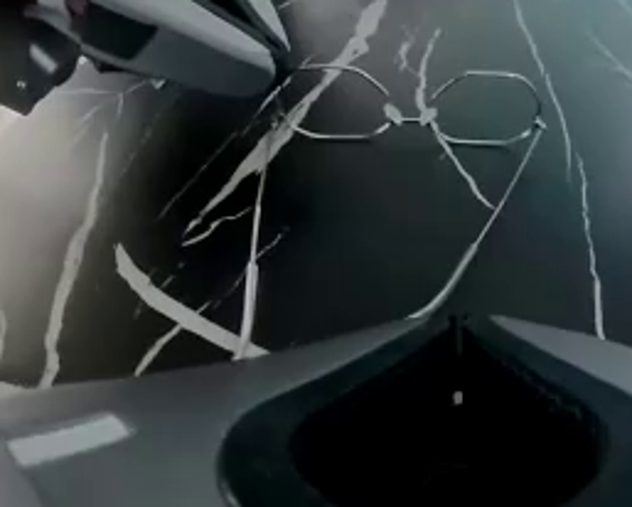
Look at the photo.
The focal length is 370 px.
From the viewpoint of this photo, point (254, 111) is 21.7 cm away.
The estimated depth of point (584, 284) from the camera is 11.9 cm.
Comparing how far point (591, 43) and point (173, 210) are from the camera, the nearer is point (173, 210).
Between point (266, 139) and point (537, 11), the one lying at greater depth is point (537, 11).
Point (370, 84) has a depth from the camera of 22.1 cm.
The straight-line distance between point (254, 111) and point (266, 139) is 2.9 cm.
